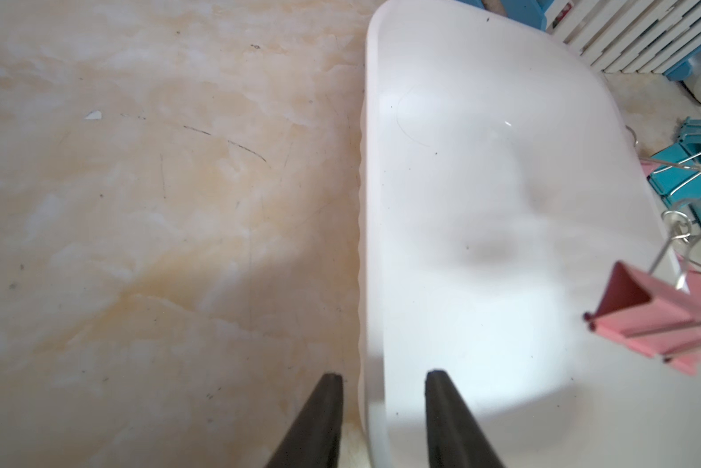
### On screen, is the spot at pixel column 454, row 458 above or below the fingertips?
below

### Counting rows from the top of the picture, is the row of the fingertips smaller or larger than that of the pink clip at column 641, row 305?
larger

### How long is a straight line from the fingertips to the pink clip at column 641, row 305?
~9.4 cm

